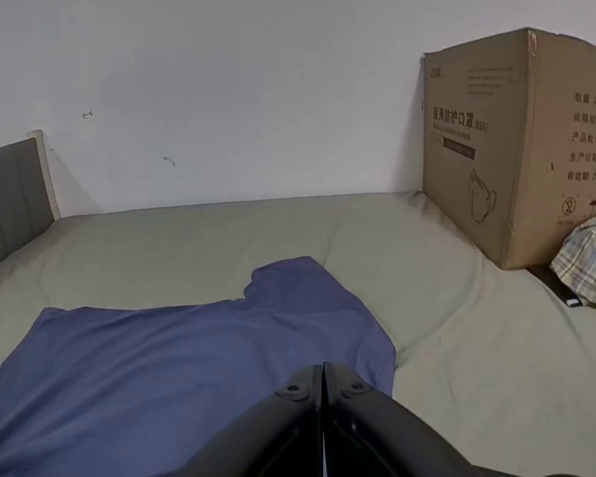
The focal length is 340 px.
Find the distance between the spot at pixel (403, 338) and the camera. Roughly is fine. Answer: About 48 centimetres from the camera.
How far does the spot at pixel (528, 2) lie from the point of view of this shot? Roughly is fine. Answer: Maybe 85 centimetres.
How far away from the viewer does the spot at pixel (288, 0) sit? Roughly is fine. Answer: Estimated at 94 centimetres.
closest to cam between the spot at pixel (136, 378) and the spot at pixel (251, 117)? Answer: The spot at pixel (136, 378) is nearer the lens.
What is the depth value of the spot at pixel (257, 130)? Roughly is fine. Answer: The camera is 112 centimetres from the spot at pixel (257, 130).
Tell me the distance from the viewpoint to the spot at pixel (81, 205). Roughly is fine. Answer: Close to 125 centimetres.
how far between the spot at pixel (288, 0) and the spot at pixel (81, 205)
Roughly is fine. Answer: That's roughly 114 centimetres.
